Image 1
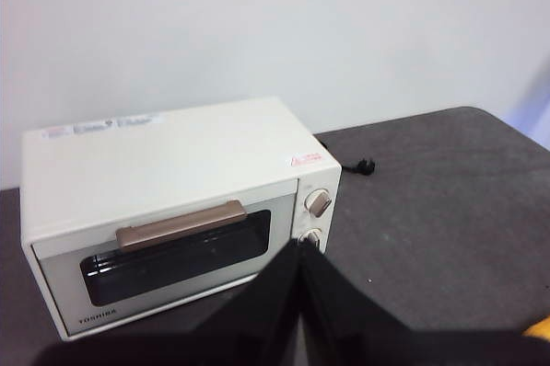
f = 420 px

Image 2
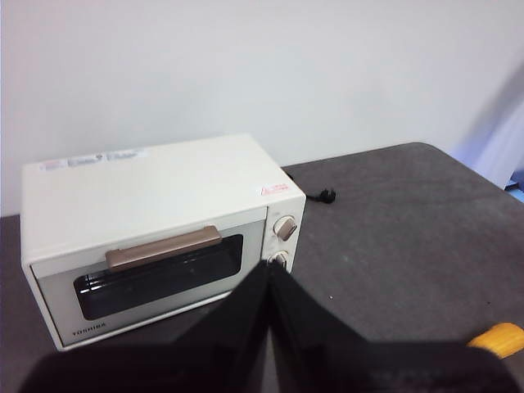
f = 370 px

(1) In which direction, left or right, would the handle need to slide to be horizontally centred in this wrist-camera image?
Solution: right
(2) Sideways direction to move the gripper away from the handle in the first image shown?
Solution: right
